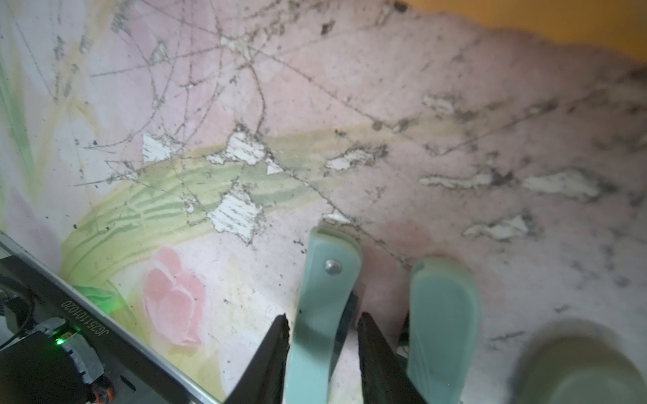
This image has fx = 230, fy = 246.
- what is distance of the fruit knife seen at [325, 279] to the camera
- It's 88 mm away.
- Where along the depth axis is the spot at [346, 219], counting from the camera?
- The depth is 89 mm.
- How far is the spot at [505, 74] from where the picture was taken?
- 63 mm.
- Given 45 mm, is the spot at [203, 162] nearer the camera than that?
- nope
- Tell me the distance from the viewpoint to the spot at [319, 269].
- About 87 mm from the camera.
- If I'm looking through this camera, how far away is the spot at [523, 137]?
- 65 mm or so.
